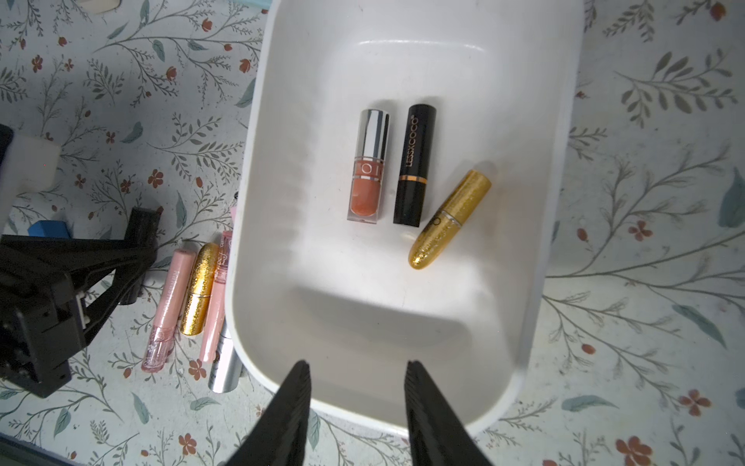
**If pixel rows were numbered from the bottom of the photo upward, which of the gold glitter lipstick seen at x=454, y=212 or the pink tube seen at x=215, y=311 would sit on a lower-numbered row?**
the pink tube

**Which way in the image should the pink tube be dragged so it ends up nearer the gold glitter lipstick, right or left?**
right

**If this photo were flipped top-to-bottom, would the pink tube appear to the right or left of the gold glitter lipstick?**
left

